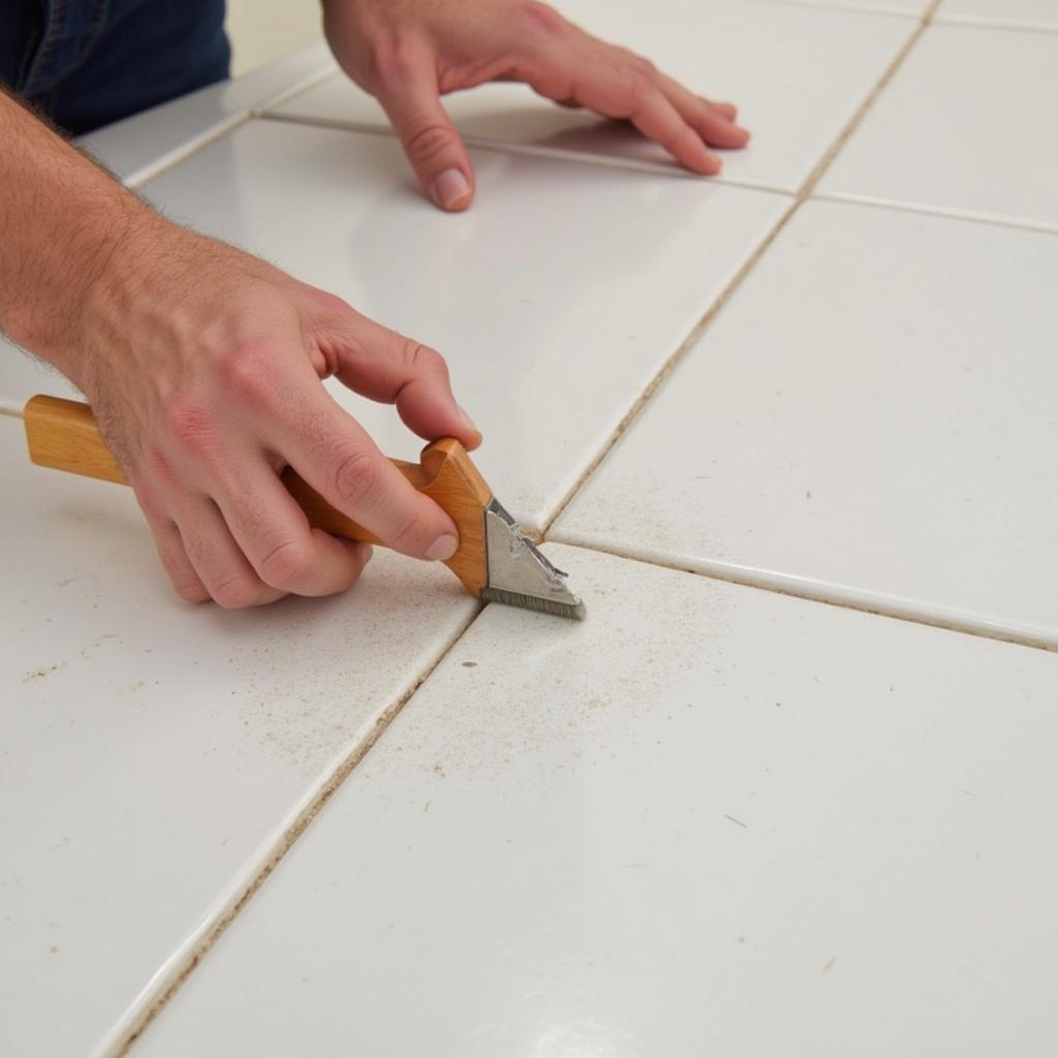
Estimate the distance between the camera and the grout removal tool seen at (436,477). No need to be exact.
667 millimetres.
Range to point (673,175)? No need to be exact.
988 millimetres.
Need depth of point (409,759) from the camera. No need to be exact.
627 millimetres.
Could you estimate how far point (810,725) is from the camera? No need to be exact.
631 millimetres.
